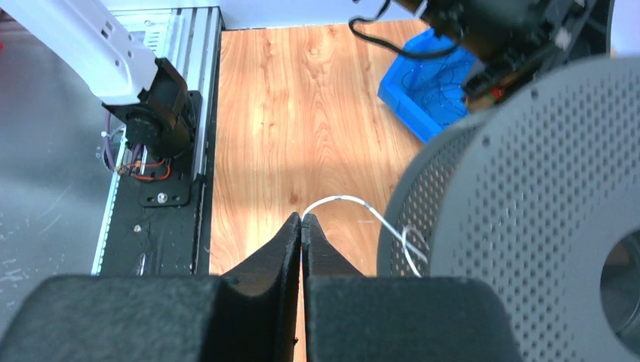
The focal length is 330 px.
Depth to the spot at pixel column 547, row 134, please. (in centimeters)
12.6 centimeters
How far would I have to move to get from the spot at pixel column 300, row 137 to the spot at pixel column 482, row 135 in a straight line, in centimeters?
39.3 centimeters
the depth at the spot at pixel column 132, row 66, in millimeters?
329 millimeters
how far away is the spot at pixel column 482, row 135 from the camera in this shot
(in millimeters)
124 millimeters
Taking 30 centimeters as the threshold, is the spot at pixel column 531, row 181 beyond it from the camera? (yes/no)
No
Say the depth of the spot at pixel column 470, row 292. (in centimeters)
3.3 centimeters
